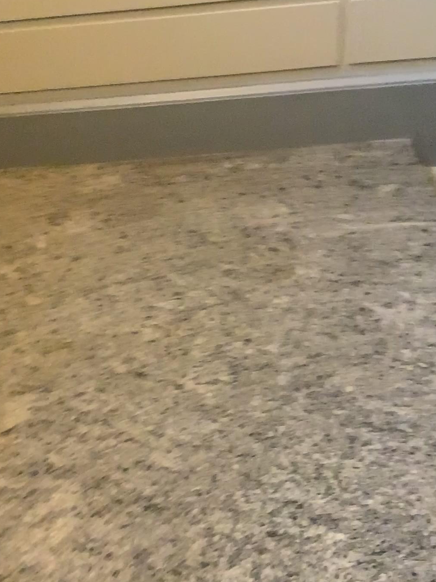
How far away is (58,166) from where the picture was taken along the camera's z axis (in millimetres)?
3297

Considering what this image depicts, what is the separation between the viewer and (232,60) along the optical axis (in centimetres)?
309

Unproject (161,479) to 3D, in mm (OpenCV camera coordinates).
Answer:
(-142, 473, 1713)

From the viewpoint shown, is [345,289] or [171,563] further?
[345,289]

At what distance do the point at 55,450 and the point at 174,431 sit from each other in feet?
1.06

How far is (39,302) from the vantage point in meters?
2.39

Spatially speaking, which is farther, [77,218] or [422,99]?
[422,99]

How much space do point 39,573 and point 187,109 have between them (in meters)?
2.23

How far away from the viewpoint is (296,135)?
322cm

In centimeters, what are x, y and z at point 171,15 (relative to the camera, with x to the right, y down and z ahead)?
(-20, -117, 298)

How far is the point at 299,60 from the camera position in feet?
10.1

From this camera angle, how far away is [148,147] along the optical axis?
3.27m

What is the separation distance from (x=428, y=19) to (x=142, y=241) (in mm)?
1557

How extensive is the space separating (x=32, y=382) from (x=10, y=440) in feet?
0.77

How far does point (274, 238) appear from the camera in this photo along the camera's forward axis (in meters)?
2.62

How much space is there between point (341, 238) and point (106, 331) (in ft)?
3.13

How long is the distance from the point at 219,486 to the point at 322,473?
0.26 meters

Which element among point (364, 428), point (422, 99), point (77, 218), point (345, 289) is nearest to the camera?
point (364, 428)

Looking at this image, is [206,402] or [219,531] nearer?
[219,531]

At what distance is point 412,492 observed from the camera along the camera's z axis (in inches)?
63.7

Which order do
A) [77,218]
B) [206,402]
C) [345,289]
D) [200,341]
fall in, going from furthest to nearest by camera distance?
1. [77,218]
2. [345,289]
3. [200,341]
4. [206,402]

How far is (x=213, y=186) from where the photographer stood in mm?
3017

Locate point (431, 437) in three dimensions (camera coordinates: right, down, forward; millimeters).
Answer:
(544, 373, 1757)
